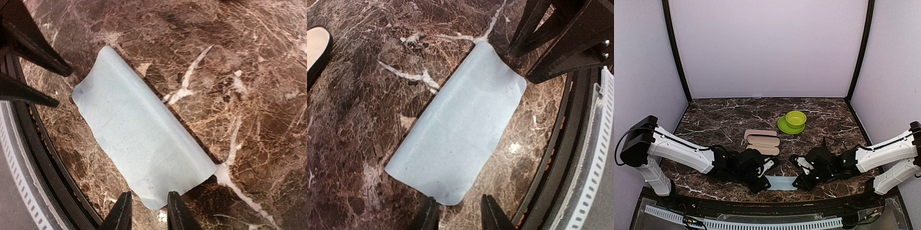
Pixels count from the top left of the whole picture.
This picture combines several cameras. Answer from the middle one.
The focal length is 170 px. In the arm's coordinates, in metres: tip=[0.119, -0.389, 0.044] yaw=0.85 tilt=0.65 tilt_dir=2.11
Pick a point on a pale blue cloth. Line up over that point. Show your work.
Pale blue cloth: pixel (460, 120)
Going straight down, the gripper lands at: (451, 190)
Error right in the picture ≈ 0.009 m
Error up in the picture ≈ 0.057 m
Picture right, in the arm's axes = (cos(yaw), sin(yaw)) = (cos(0.85), sin(0.85)) = (0.660, 0.751)
Picture up, in the arm's axes = (-sin(yaw), cos(yaw)) = (-0.751, 0.660)
Move = error right · picture right + error up · picture up = 0.009 · (0.660, 0.751) + 0.057 · (-0.751, 0.660) = (-0.037, 0.044) m
Target = tip + move = (0.119, -0.389) + (-0.037, 0.044) = (0.082, -0.345) m
Length of the move = √((-0.037)² + 0.044²) = 0.057 m
Already lined up (within 0.02 m)? 0.057 ≥ 0.02, so no
